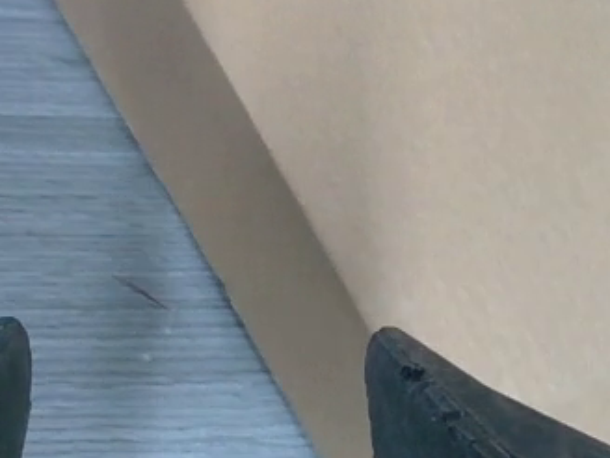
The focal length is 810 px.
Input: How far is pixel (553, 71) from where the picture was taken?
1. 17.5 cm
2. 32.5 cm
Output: 1. 17.5 cm
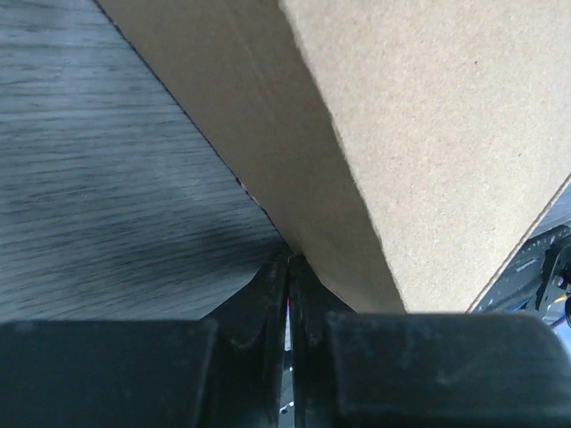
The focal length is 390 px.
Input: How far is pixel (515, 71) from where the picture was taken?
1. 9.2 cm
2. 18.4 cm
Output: 1. 9.2 cm
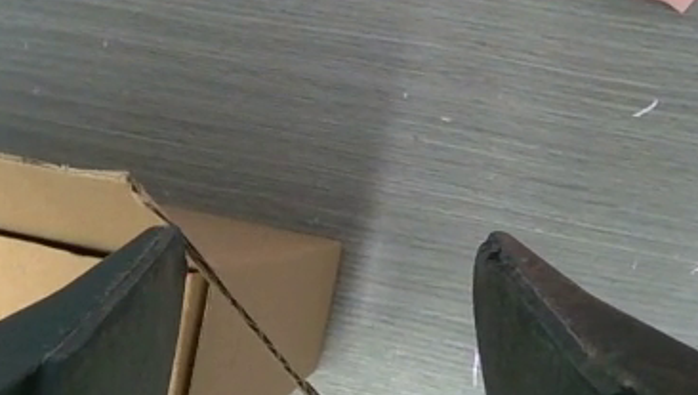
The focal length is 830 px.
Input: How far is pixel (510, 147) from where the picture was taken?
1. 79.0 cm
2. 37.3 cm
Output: 2. 37.3 cm
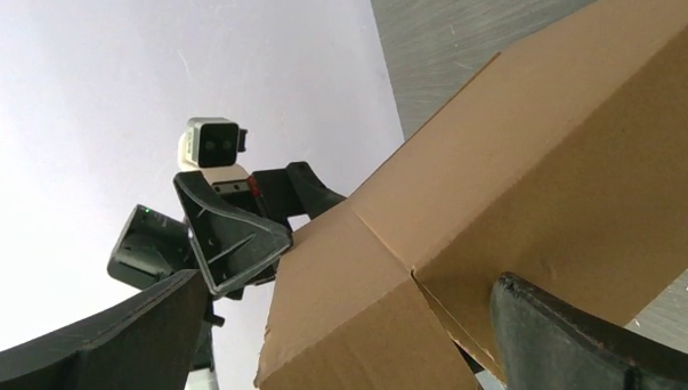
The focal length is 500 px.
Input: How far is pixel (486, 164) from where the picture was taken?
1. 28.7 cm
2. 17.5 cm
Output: 2. 17.5 cm
